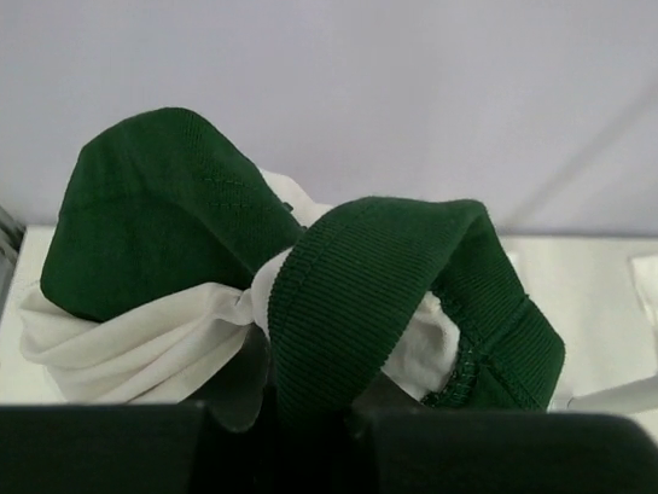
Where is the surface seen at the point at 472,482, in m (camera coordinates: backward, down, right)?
(-0.033, 0.017, 0.010)

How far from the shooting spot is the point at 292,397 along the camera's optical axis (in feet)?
0.260

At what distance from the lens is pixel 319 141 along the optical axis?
426mm

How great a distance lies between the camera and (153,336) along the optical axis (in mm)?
162

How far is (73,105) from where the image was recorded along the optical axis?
14.80 inches

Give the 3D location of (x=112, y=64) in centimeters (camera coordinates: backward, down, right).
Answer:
(-34.2, -13.3, -15.8)

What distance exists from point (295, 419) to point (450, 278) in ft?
0.172

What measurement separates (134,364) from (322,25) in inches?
9.94

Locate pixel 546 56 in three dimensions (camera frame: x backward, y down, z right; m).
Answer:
(-0.348, -0.138, 0.157)

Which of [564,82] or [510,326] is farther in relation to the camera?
[564,82]

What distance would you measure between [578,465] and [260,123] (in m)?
0.398

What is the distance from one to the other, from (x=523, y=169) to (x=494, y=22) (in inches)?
7.41

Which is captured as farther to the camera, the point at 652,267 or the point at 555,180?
the point at 652,267

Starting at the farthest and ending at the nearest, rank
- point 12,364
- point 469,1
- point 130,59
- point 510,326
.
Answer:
1. point 12,364
2. point 130,59
3. point 469,1
4. point 510,326

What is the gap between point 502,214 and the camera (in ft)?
1.812

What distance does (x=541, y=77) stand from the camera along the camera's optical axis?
36.6 centimetres

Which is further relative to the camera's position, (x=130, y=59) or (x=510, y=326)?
(x=130, y=59)

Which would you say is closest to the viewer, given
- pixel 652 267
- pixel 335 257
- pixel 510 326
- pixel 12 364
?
pixel 335 257

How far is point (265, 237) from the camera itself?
0.134 metres

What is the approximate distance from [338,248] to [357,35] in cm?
27.8

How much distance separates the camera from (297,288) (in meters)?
0.086

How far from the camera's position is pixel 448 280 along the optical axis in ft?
0.364

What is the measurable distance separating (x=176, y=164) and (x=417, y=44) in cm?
24.7
